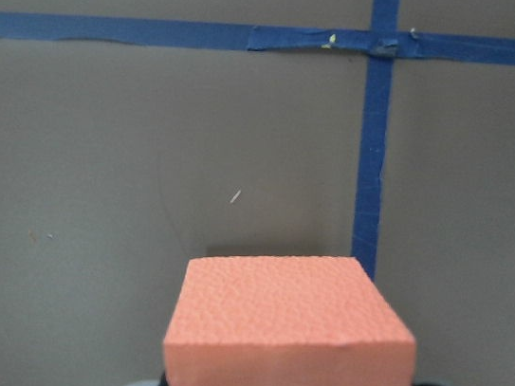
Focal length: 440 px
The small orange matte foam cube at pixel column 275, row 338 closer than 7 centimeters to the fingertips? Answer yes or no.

yes

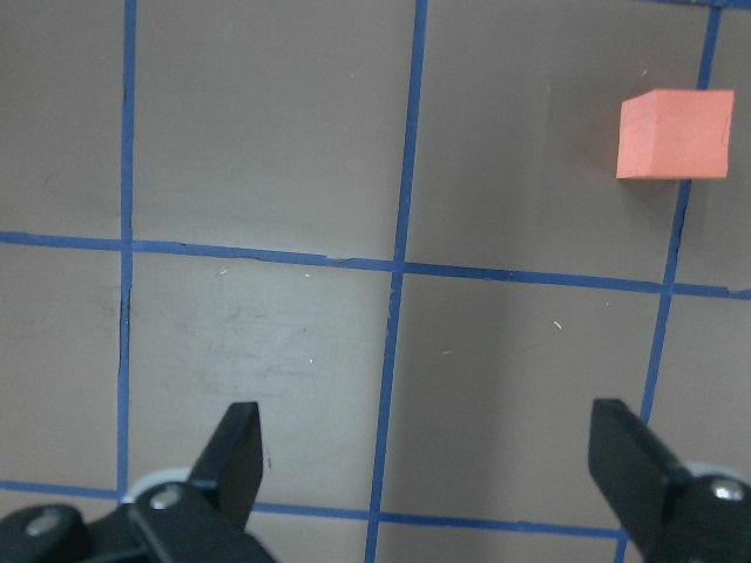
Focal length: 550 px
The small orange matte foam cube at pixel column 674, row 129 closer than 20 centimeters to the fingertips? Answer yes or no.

no

